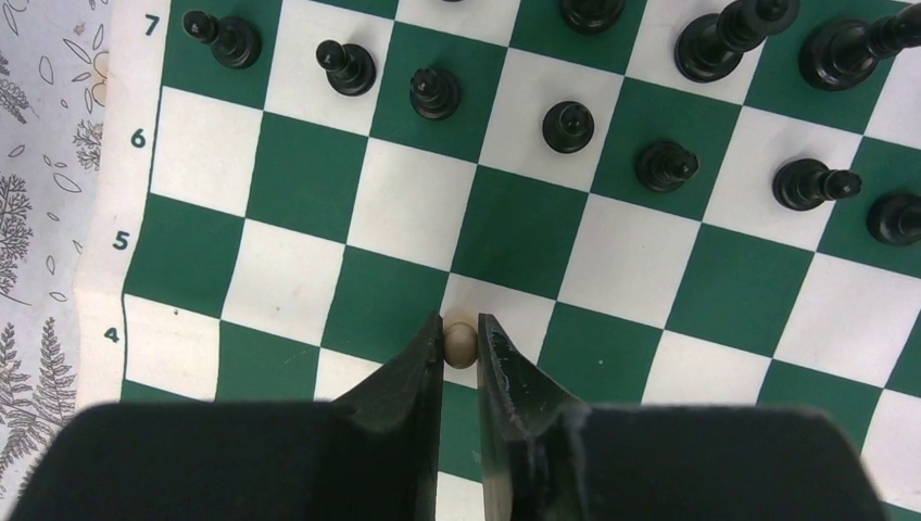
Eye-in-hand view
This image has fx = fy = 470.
Prompt: Depth to the pawn at (810, 185), please. Roughly is fine.
Response: 14 centimetres.

Prompt: Depth to the board, please. Roughly is fine.
Response: 16 centimetres.

Prompt: How big is the pawn at (810, 185) along its longest side? Roughly is fine.
Response: 2 centimetres.

Prompt: Measure how far the pawn at (810, 185) and the board at (315, 216) are from each other. Roughly is fine.
Response: 16 centimetres.

